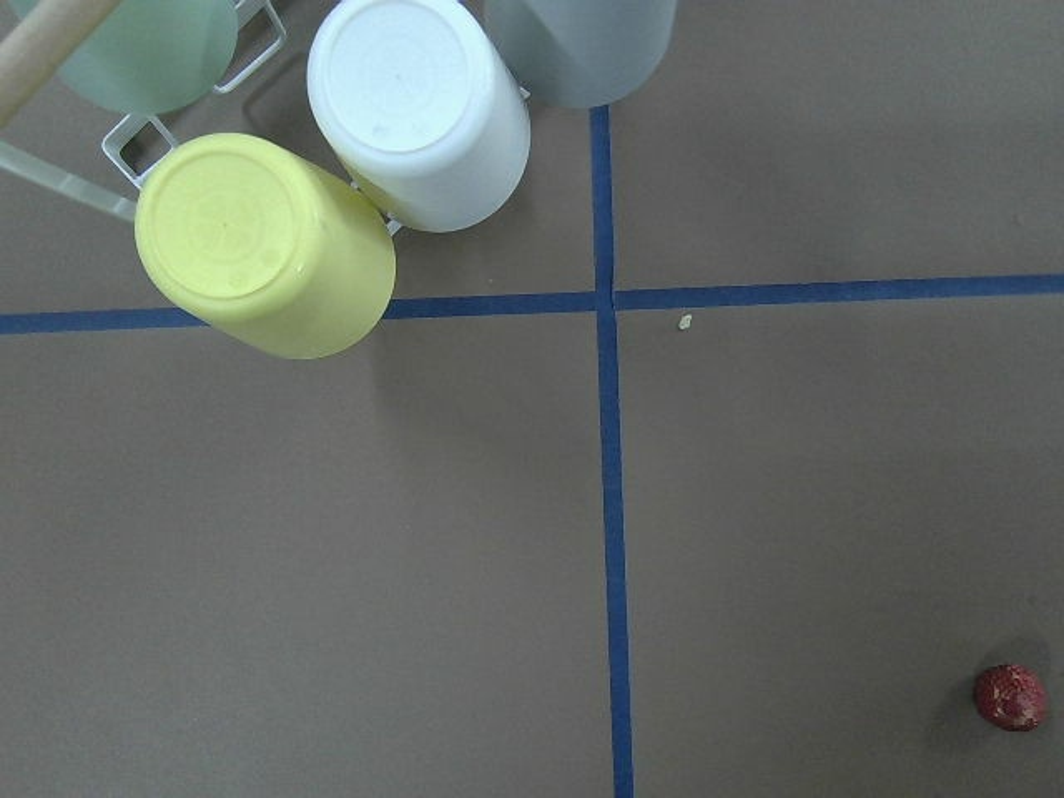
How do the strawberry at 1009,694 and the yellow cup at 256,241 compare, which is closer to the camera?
The closer one is the yellow cup.
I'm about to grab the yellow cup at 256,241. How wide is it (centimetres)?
About 5.8 cm, judging by the image.
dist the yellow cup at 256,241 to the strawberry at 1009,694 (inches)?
It comes to 14.9 in.
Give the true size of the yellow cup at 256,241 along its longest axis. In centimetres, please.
9.5 cm end to end.
